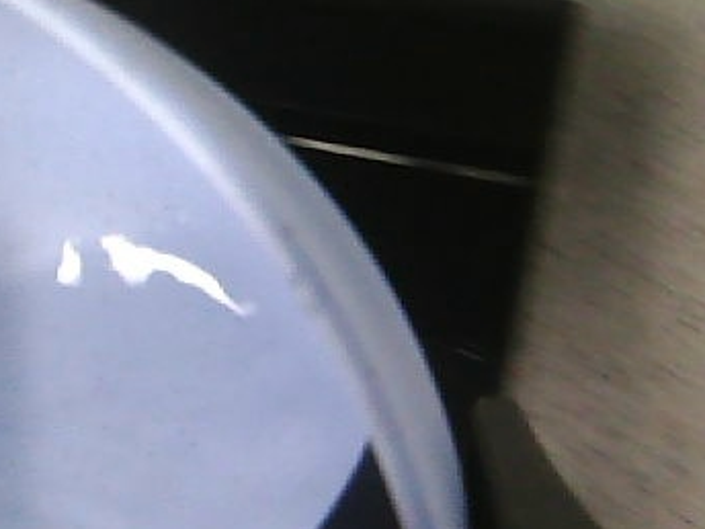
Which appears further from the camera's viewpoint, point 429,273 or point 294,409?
point 429,273

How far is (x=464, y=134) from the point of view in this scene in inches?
13.42

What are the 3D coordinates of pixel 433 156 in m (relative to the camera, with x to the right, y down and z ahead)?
(0.028, -0.037, 0.344)

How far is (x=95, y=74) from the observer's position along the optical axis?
0.143 metres

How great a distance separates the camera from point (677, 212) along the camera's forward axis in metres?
0.314

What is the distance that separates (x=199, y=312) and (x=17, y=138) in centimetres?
3.8

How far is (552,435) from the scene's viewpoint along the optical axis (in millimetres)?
312

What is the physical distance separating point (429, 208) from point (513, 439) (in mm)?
240

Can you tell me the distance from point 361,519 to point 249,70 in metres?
0.305

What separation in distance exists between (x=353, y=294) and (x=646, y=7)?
0.251m

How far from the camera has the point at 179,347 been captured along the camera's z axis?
0.165 m

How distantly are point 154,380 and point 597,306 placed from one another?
7.30 inches

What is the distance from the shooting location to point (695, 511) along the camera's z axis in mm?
289

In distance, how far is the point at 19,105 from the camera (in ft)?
0.502

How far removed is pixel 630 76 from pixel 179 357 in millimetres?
219

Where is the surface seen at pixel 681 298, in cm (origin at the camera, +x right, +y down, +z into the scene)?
(10.3, 1.1, 30.7)

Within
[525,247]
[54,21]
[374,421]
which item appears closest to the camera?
[374,421]

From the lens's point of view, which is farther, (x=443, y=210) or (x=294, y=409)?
(x=443, y=210)

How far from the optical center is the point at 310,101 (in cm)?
36.5

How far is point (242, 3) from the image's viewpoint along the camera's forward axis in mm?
385

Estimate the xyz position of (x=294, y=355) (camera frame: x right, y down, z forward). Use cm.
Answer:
(-0.9, 1.4, 15.6)

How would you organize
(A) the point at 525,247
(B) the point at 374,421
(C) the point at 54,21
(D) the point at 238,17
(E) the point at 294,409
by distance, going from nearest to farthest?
(B) the point at 374,421 < (C) the point at 54,21 < (E) the point at 294,409 < (A) the point at 525,247 < (D) the point at 238,17

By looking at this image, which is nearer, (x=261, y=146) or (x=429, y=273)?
(x=261, y=146)
